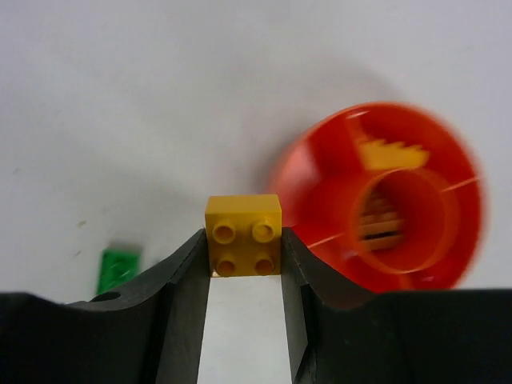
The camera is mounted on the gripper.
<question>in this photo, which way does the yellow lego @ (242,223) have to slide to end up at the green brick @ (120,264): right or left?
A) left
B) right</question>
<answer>A) left</answer>
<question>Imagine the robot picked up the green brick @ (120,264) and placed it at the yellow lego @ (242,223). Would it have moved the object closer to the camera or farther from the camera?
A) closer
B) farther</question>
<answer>A) closer</answer>
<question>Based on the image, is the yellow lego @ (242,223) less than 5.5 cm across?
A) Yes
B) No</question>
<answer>A) Yes</answer>
